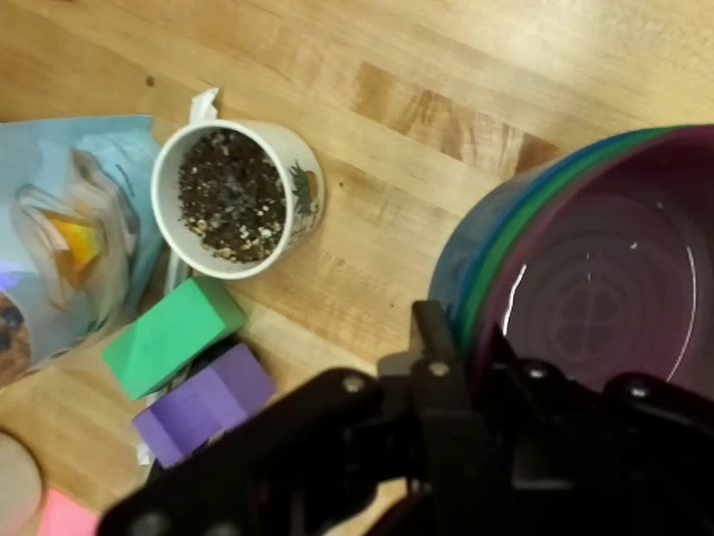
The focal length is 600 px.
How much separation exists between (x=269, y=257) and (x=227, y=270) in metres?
0.023

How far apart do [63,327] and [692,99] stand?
1.031 feet

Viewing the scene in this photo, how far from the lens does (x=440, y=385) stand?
12.0 centimetres

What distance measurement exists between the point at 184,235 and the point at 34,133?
86mm

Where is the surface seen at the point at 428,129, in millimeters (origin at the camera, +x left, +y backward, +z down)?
(-37, -313, -72)

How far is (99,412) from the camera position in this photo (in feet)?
1.482

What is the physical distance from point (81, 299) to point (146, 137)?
11.4 centimetres

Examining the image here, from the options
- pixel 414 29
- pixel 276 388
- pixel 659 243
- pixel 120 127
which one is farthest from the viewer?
pixel 276 388

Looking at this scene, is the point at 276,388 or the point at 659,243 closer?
the point at 659,243

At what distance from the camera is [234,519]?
8.4cm

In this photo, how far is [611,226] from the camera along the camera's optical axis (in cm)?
19.4

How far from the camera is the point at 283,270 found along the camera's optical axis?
14.30 inches

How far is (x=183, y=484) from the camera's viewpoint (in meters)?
0.089

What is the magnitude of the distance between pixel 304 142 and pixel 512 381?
0.770 feet

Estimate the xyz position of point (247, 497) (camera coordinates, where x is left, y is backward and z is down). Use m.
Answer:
(0.016, -0.087, 0.034)

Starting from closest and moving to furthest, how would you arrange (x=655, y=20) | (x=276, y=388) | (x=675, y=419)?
(x=675, y=419), (x=655, y=20), (x=276, y=388)

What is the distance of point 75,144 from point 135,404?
0.694 feet

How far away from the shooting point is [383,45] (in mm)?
309

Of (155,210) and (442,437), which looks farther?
(155,210)

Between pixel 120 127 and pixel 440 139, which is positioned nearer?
pixel 440 139

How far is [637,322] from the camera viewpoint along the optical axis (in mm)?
202

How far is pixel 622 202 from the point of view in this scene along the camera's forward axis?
0.629ft

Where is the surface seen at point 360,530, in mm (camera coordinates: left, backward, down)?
(-1, -117, 52)
